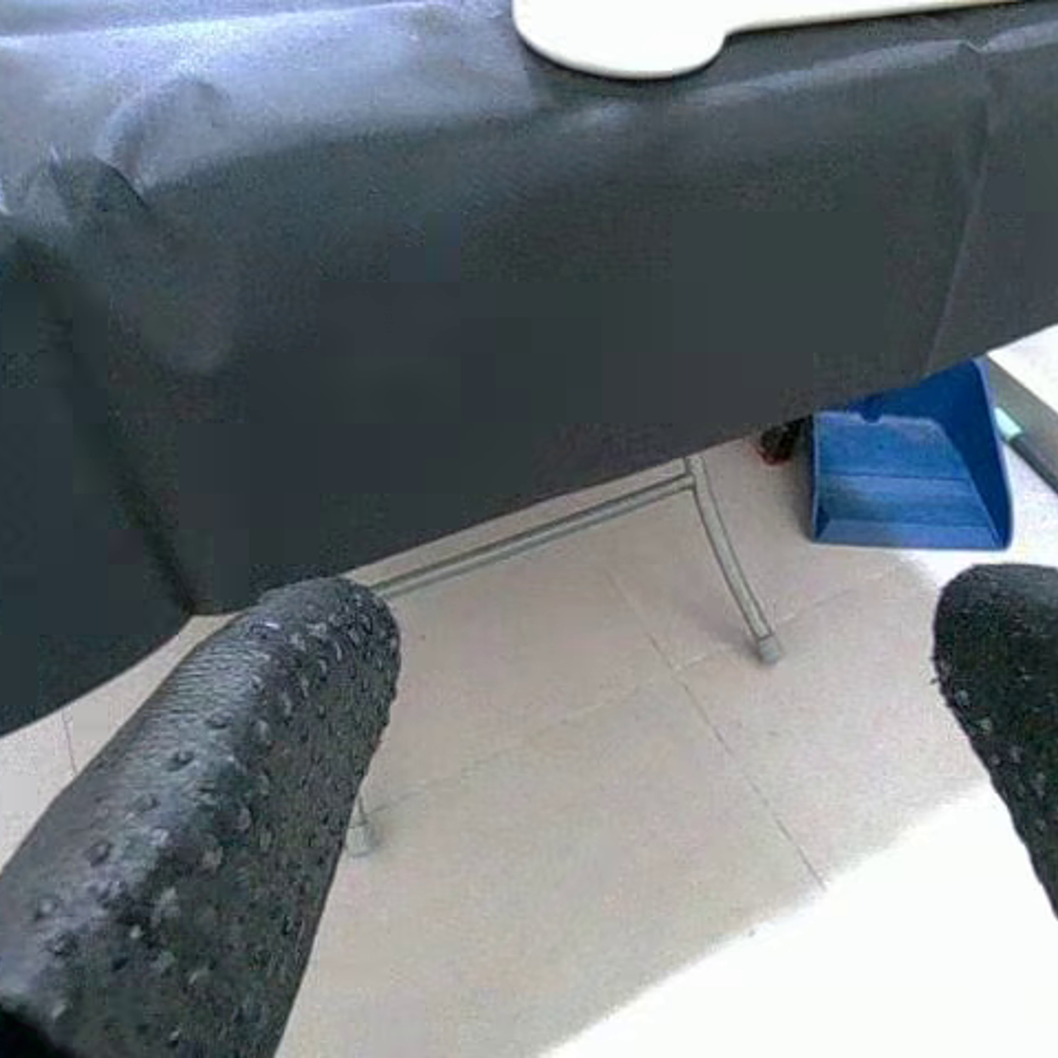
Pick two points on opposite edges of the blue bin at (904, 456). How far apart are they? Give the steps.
Actual size ≈ 20.0 cm
Opposite edges: (814, 456), (1003, 456)
Apparent size = 1003 - 814 = 189 px
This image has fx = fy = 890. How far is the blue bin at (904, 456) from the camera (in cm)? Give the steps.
Depth = focal length * actual size / apparent size = 890 * 20.0 / 189 = 94.2 cm
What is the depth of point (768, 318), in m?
0.333
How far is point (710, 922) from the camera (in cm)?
78.7
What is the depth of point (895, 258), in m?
0.344
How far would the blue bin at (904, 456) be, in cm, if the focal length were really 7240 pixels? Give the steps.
Depth = focal length * actual size / apparent size = 7240 * 20.0 / 189 = 766.1 cm
